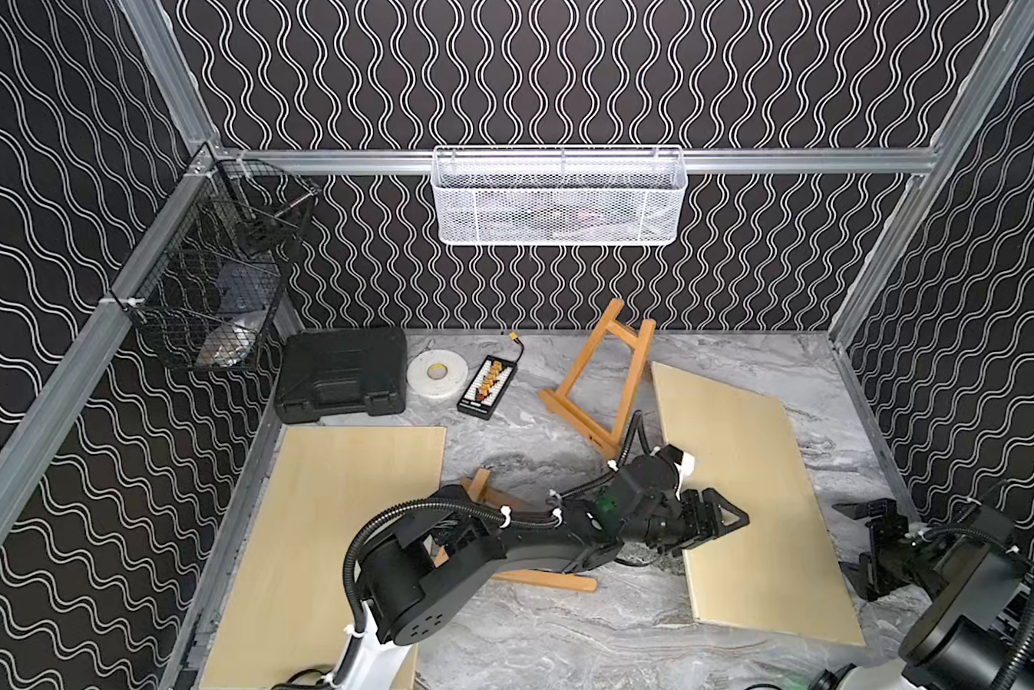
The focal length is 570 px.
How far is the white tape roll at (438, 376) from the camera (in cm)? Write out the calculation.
Real size: about 12.5 cm
Edge pixels: (407, 376), (469, 376)
Apparent size = 469 - 407 = 62 px
Depth = focal length * real size / apparent size = 570 * 12.5 / 62 = 114.9 cm
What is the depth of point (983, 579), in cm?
47.2
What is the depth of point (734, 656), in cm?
82.7
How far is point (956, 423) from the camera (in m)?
0.913
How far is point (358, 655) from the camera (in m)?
0.572
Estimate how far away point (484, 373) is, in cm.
113.6
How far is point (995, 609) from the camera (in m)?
0.462
